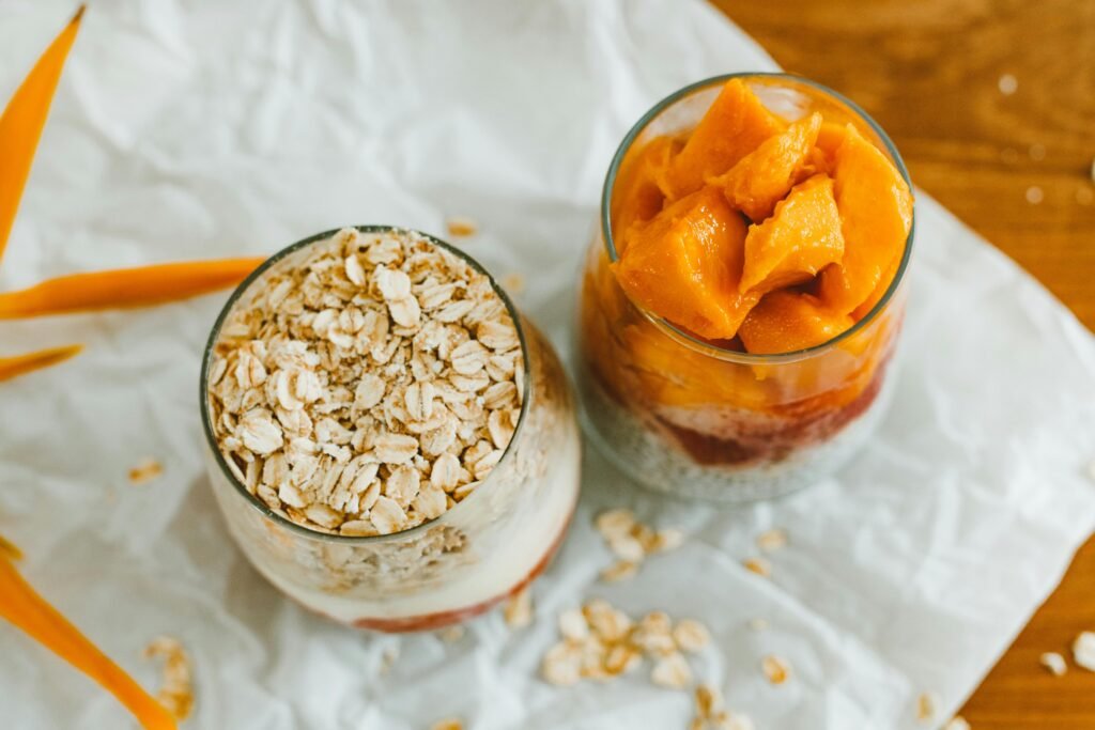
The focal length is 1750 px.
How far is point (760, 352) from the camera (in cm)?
39.1
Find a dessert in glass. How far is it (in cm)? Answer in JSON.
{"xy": [745, 290], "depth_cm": 38.0}
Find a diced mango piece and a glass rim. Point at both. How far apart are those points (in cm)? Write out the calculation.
Diced mango piece: at (866, 221), depth ≈ 38.3 cm
Glass rim: at (231, 308), depth ≈ 40.9 cm
Difference across the image ≈ 14.5 cm
Depth difference = 40.9 - 38.3 = 2.6 cm
Distance = √(difference across the image² + depth difference²) = √(14.5² + 2.6²) = 14.7 cm
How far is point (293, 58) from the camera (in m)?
0.511
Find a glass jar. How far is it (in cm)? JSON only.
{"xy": [713, 385], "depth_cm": 40.1}
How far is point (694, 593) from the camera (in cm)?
48.0
